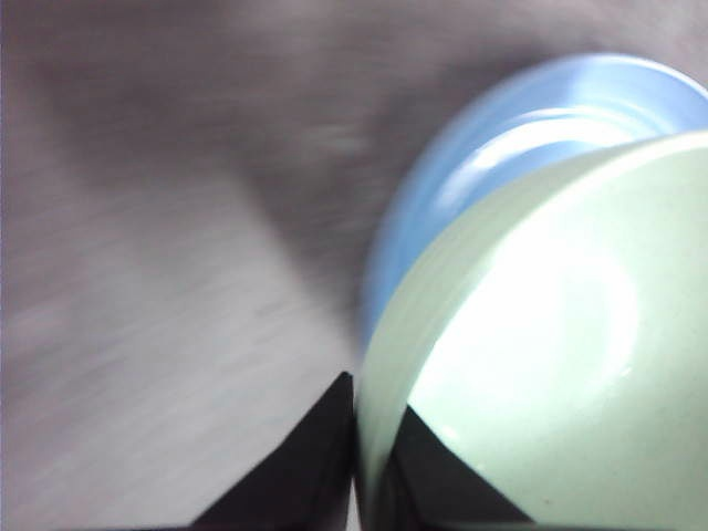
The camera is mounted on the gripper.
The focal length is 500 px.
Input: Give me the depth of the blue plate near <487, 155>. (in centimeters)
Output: 20.4 centimeters from the camera.
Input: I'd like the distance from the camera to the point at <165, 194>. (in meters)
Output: It's roughly 0.179 meters from the lens.
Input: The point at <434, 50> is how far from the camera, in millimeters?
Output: Somewhere near 198 millimeters.
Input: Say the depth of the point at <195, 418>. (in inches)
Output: Roughly 7.6 inches.
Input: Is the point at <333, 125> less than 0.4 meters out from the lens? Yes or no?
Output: Yes.
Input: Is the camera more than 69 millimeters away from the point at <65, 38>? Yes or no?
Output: Yes.
